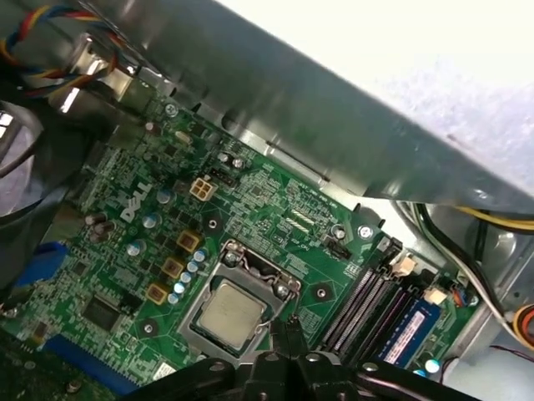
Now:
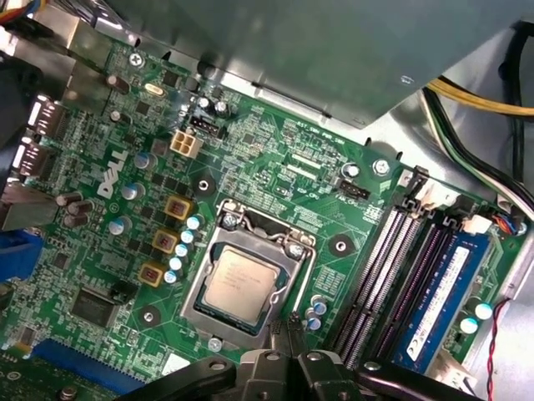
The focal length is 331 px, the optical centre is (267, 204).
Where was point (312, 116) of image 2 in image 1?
[313, 178]
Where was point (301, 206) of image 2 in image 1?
[293, 254]
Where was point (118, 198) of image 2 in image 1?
[137, 223]
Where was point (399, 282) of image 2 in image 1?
[365, 331]
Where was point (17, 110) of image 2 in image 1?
[76, 159]
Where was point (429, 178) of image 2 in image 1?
[401, 250]
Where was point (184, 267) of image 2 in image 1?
[186, 291]
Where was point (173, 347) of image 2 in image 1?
[165, 357]
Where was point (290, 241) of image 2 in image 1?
[279, 283]
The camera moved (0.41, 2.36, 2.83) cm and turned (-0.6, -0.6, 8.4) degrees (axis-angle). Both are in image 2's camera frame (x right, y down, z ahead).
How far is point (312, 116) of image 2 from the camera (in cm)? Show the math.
In image 1: (313, 178)
Lens distortion: small
Corrected for the turn = (313, 178) rotated by (0.6, 0.6, -8.4) degrees = (312, 168)
Disparity in y = 168 − 116 = 52 px
Pixels from centre = 168 − 204 = -36 px
Depth = (focal length × move down − pixels from centre × move ahead) ÷ disparity = (331 × 2.36 − (-36) × 2.83) ÷ 52 = (781.16 − (-101.88)) ÷ 52 = 883.04 ÷ 52 = 17.0 cm
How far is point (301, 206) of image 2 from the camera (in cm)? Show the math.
In image 1: (293, 254)
Lens distortion: small
Corrected for the turn = (293, 254) rotated by (0.6, 0.6, -8.4) degrees = (303, 246)
Disparity in y = 246 − 206 = 40 px
Pixels from centre = 246 − 204 = 42 px
Depth = (focal length × move down − pixels from centre × move ahead) ÷ disparity = (331 × 2.36 − 42 × 2.83) ÷ 40 = (781.16 − 118.86) ÷ 40 = 662.3 ÷ 40 = 16.6 cm
